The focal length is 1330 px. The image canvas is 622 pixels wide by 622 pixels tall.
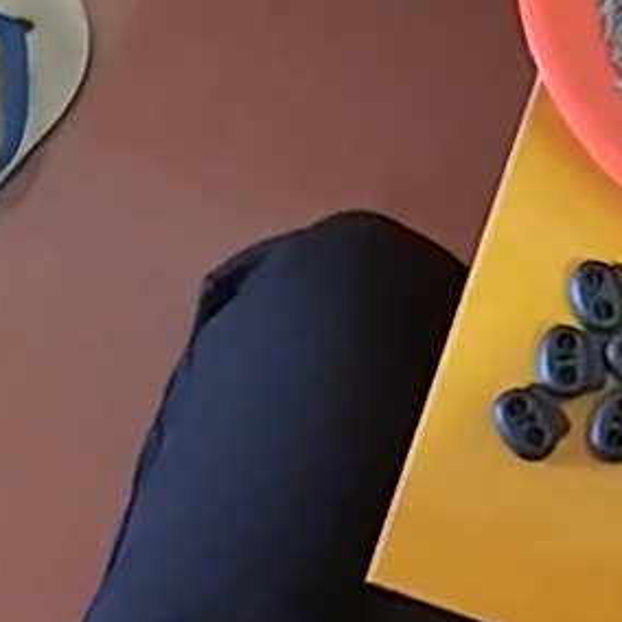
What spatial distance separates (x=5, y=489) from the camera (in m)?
0.894

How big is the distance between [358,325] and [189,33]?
0.506 m

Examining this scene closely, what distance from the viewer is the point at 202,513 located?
457 mm

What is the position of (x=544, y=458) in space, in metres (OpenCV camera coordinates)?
(0.068, 0.043, 0.392)

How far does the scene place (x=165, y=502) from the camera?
1.541 ft

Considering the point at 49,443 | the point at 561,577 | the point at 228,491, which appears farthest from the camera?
the point at 49,443

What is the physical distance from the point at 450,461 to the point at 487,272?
0.059 meters

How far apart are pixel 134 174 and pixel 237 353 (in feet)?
1.517

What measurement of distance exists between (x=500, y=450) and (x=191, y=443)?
0.128 meters

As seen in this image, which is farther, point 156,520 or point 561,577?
point 156,520

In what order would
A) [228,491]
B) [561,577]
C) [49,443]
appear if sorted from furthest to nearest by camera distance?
1. [49,443]
2. [228,491]
3. [561,577]

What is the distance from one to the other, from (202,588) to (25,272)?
504 mm

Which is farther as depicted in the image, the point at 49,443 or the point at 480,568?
the point at 49,443

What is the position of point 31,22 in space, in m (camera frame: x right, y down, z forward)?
(-0.195, -0.201, 0.928)

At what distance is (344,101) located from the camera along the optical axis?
0.913 metres

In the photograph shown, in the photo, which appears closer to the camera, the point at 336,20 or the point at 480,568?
the point at 480,568

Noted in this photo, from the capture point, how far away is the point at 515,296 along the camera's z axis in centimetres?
40.4

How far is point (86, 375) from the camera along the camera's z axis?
0.909m

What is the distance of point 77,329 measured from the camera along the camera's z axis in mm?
907

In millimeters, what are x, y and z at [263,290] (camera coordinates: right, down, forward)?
(-17, -8, 492)

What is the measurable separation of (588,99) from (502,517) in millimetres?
130

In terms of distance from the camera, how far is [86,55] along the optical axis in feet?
3.065

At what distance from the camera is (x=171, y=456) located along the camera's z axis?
1.573 ft
